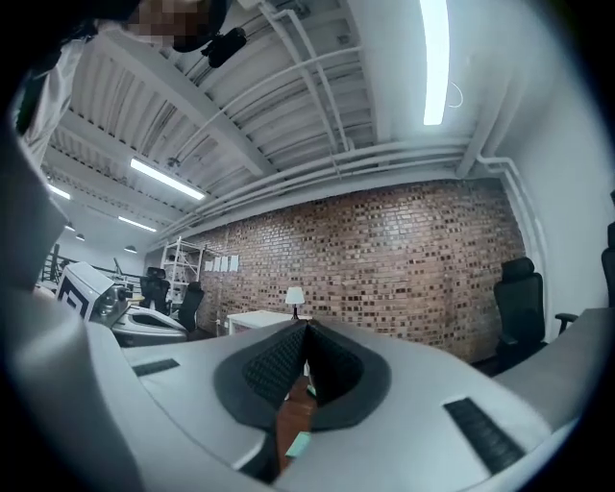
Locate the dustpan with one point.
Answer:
[299,444]

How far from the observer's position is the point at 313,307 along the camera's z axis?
1.630 m

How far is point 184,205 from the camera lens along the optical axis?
2.856 metres

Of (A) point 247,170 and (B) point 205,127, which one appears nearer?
(B) point 205,127

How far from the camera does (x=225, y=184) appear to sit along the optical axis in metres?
2.376

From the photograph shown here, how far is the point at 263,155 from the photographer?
1803mm

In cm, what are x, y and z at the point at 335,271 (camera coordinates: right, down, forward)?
(32.3, 30.0, 164.3)

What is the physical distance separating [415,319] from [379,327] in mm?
387

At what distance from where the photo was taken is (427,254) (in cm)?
128.8

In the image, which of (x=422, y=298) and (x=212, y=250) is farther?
(x=212, y=250)

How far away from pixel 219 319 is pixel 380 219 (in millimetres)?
2960

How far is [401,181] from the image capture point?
1.573 m

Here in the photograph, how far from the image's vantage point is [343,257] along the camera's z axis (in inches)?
65.00

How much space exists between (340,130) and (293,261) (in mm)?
1602

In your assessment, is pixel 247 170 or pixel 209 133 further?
pixel 247 170

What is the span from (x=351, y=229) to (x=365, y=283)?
0.660m

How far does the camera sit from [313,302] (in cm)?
165.0

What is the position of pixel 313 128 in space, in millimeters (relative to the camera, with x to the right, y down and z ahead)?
(69, -1397, 1445)
